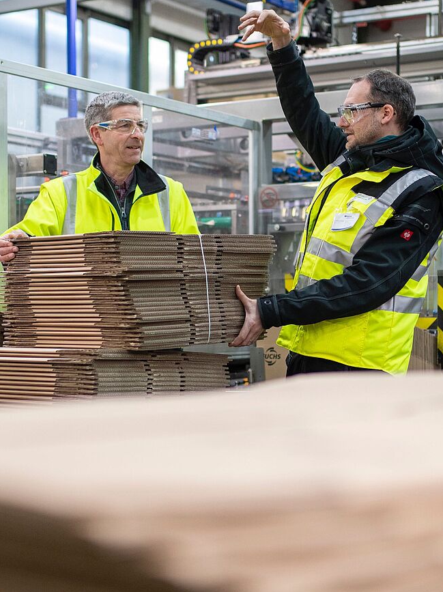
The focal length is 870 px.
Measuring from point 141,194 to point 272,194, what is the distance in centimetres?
259

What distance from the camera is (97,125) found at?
3.43 metres

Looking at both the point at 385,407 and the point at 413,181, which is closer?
the point at 385,407

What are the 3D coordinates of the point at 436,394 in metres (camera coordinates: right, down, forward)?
(0.12, 0.05, 0.47)

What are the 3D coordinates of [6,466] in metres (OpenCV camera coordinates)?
(-0.08, 0.06, 0.31)

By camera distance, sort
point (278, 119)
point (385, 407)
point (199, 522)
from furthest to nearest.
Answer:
point (278, 119), point (385, 407), point (199, 522)

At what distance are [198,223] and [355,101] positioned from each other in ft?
8.42

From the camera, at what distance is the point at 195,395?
499 mm

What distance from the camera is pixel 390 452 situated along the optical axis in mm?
338

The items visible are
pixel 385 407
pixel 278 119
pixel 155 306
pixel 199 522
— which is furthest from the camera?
pixel 278 119

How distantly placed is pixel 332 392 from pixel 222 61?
671 cm

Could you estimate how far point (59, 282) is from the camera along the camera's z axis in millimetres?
2834

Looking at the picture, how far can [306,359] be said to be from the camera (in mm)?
2936

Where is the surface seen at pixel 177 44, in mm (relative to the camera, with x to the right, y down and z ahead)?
(-743, -4219, 14645)

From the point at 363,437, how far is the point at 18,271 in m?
2.70

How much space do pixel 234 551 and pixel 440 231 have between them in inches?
110

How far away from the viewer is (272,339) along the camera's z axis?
542cm

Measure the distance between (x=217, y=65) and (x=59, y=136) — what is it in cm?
259

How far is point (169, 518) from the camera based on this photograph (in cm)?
28

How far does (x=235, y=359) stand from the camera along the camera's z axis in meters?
4.97

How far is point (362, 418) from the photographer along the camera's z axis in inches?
15.6

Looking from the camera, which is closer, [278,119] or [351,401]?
[351,401]

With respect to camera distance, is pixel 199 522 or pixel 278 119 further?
pixel 278 119
